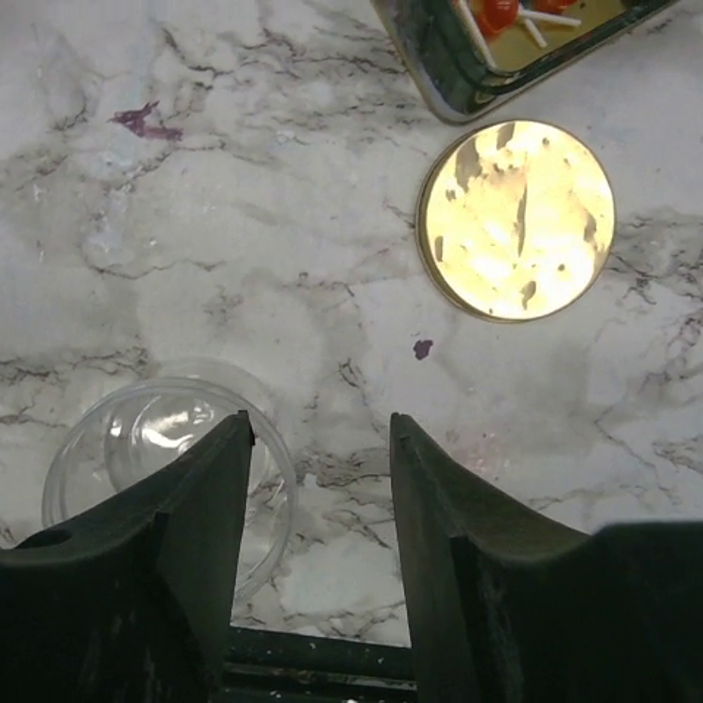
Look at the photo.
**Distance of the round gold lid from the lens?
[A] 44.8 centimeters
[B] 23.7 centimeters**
B

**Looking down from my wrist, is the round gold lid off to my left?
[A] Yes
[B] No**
B

